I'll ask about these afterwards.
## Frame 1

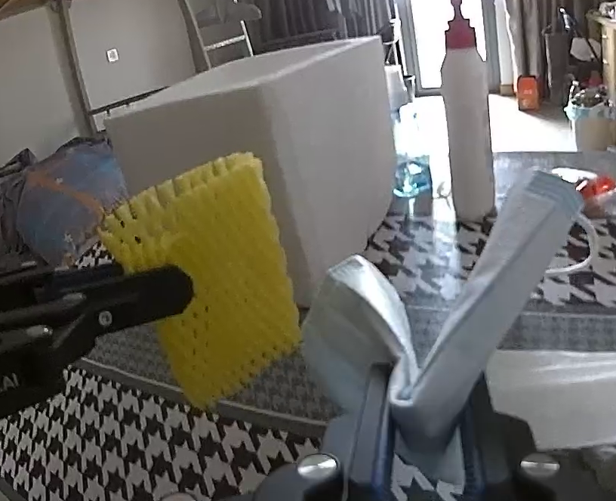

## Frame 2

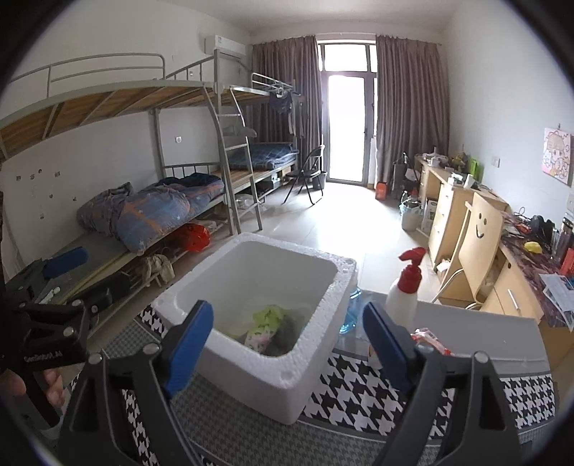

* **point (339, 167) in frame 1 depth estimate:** 32.5 centimeters.
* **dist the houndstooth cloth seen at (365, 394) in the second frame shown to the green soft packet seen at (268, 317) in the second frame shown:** 18.0 centimeters.
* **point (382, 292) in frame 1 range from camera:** 13.4 centimeters.
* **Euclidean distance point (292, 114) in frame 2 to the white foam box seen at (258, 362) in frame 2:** 336.0 centimeters.
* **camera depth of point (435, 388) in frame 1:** 9.7 centimeters.
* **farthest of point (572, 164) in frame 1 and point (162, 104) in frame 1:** Point (572, 164) in frame 1.
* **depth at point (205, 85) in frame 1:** 39.4 centimeters.
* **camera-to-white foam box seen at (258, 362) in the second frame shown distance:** 14.6 centimeters.
